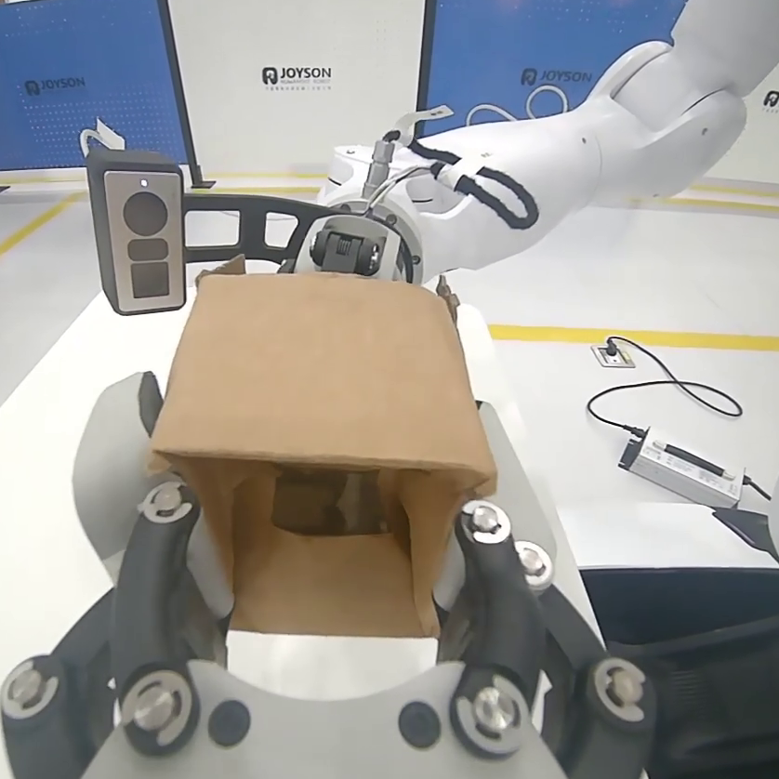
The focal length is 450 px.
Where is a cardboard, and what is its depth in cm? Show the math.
Pixel: (322, 424)
Edges: (151, 449), (492, 459)
Size in the image = sqrt((492 - 151)**2 + (459 - 449)**2) = 341 px
Actual size ~ 7.2 cm
Distance = focal length * actual size / size in the image = 450 * 7.2 / 341 = 9.5 cm
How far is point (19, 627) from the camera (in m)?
0.323
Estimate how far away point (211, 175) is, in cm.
295.8
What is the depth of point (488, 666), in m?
0.066
